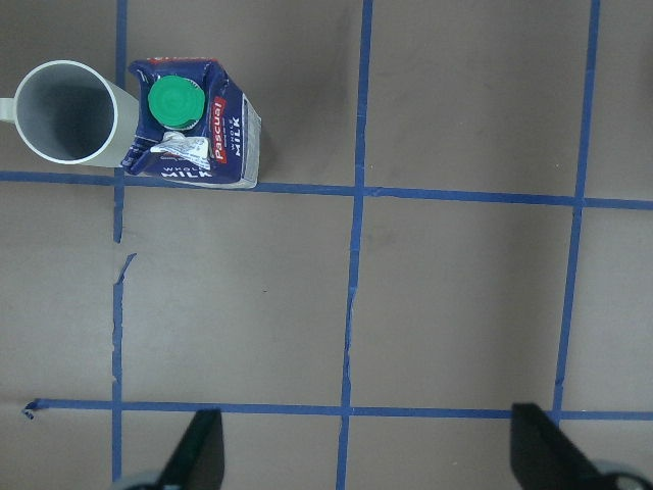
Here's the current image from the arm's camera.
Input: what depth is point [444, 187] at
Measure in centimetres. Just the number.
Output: 50.5
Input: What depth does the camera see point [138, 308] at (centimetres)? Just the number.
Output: 50.2
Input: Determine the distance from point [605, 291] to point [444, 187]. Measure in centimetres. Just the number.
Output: 21.8
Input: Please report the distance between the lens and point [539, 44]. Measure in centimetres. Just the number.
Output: 49.5
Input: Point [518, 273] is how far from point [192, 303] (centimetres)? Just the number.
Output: 35.5
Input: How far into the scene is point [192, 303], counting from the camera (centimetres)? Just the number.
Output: 50.4
